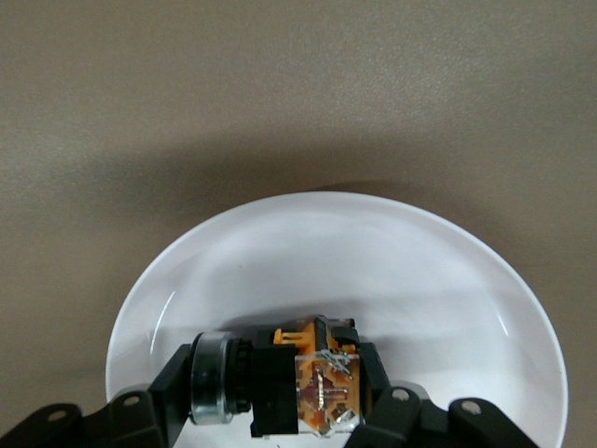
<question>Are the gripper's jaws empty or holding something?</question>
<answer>Holding something</answer>
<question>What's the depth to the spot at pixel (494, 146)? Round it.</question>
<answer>14 centimetres</answer>
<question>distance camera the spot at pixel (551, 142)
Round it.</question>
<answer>13 centimetres</answer>
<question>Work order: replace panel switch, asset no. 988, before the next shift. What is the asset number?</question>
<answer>988</answer>
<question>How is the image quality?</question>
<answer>The photo is a bit dim and slightly soft, with faint glare on the surfaces.</answer>
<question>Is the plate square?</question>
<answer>No, it's round.</answer>
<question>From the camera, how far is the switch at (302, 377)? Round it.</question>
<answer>13 centimetres</answer>
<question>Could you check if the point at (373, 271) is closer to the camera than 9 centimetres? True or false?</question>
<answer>False</answer>
